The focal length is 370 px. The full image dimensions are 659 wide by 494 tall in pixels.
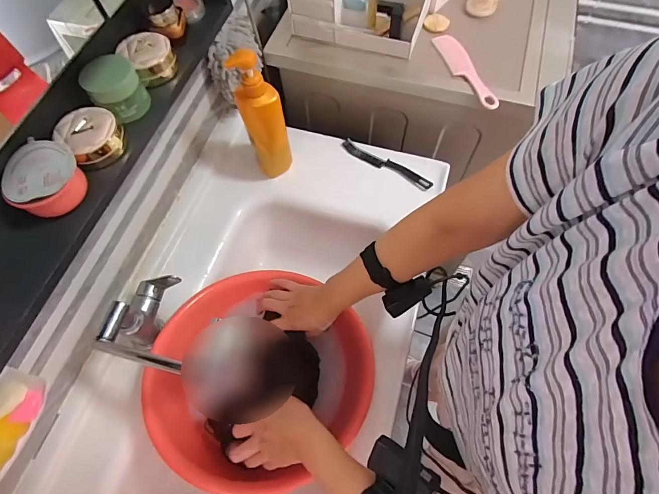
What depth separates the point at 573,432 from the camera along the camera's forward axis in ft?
0.76

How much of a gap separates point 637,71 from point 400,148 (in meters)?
0.65

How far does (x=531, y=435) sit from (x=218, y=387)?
496 millimetres

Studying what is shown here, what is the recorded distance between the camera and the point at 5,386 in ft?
1.53

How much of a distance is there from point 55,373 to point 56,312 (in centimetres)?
10.9

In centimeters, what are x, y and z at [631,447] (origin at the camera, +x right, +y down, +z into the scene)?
(16.2, 10.8, 20.1)

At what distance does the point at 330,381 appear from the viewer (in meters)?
0.65

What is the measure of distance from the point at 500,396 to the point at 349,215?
0.52 m

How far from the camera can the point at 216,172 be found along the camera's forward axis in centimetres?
78.9

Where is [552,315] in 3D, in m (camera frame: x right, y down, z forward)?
(0.158, 0.048, 0.263)

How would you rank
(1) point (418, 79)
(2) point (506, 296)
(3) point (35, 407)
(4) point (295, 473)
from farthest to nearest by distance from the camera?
(1) point (418, 79) > (4) point (295, 473) > (3) point (35, 407) > (2) point (506, 296)

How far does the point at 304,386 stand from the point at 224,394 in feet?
0.44

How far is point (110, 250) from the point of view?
62.3cm

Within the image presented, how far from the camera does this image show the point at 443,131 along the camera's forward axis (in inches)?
31.60

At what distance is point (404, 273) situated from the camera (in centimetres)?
50.5

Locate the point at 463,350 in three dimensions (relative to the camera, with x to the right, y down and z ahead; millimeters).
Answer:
(143, 110, 399)

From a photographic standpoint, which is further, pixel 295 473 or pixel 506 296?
pixel 295 473

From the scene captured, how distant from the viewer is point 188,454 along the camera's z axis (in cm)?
53.6

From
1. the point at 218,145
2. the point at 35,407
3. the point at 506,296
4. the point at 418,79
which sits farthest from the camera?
the point at 218,145

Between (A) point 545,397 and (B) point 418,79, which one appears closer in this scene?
(A) point 545,397

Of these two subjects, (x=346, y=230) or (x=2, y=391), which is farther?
(x=346, y=230)

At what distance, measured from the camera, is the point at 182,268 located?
0.73 metres

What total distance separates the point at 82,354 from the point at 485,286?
62.6cm
